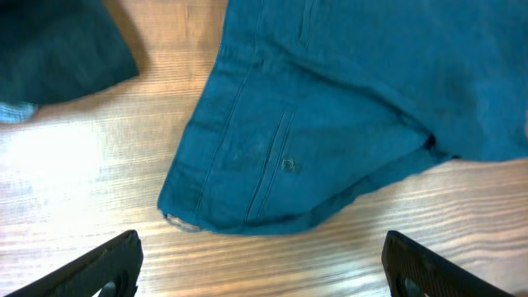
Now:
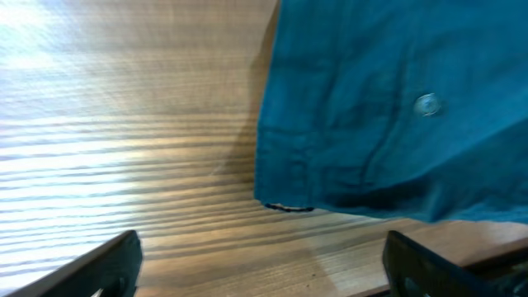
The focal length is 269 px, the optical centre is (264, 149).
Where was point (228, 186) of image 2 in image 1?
[233, 248]
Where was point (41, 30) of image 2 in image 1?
[137, 165]
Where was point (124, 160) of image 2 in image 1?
[170, 232]
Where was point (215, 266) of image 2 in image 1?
out of view
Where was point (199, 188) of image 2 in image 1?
[214, 250]
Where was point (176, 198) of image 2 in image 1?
[200, 258]
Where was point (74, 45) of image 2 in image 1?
[151, 170]
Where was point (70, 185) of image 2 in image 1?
hidden
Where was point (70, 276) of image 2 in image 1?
on the gripper
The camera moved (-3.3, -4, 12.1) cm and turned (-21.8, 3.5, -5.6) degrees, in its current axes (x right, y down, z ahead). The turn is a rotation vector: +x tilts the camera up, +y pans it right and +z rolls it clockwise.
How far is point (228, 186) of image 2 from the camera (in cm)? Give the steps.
In image 1: (233, 248)
Lens distortion: small
Without the rotation = (233, 248) rotated by (21.8, -3.5, 5.6) degrees = (214, 138)
Disparity in y = 138 - 186 = -48 px
Pixels from centre = 138 - 149 = -11 px
Depth = (focal length * move down - pixels from centre * move ahead) / disparity = (269 * (-4) - (-11) * 12.1) / (-48) = (-1076 - (-133.1)) / (-48) = -942.9 / (-48) = 19.6 cm
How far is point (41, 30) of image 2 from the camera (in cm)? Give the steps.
In image 1: (137, 165)
Lens distortion: small
Without the rotation = (137, 165) rotated by (21.8, -3.5, 5.6) degrees = (112, 43)
Disparity in x = 112 - 41 = 71 px
Pixels from centre = 112 - 264 = -152 px
Depth = (focal length * move right - pixels from centre * move ahead) / disparity = (269 * (-3.3) - (-152) * 12.1) / 71 = (-887.7 - (-1839.2)) / 71 = 951.5 / 71 = 13.4 cm
